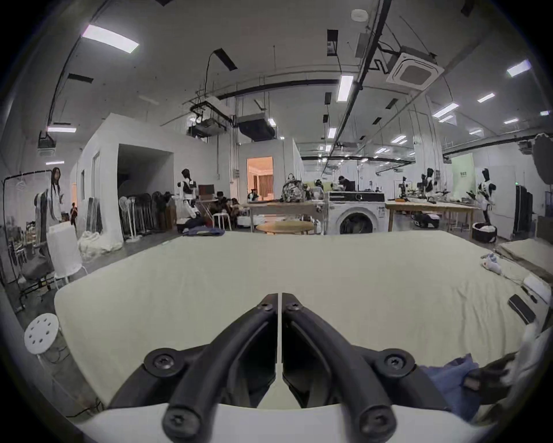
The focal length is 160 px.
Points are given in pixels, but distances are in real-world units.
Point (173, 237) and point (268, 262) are 11.4 feet apart.
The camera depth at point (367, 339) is 0.8 feet.
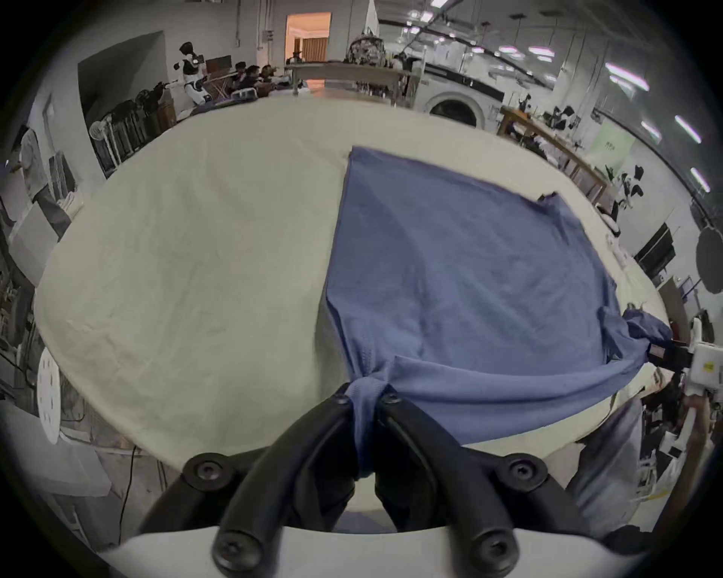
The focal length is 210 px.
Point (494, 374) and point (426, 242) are 0.5 feet apart.
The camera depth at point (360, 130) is 1.4 feet.
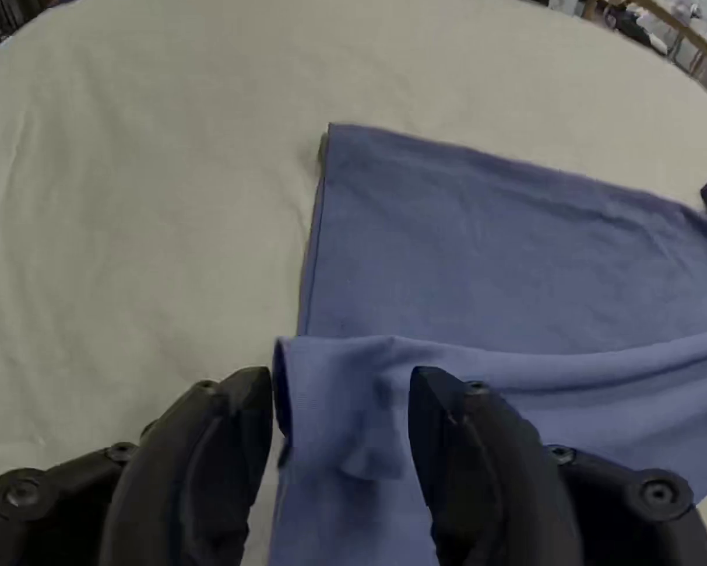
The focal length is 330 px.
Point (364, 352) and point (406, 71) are 0.9 feet apart.
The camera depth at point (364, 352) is 0.5 feet.
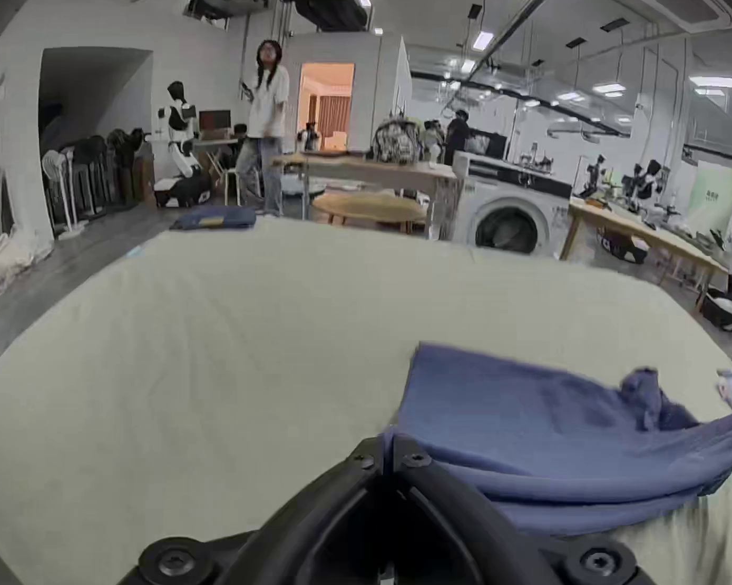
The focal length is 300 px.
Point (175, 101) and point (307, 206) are 8.3 feet apart.
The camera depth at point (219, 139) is 13.2 feet.
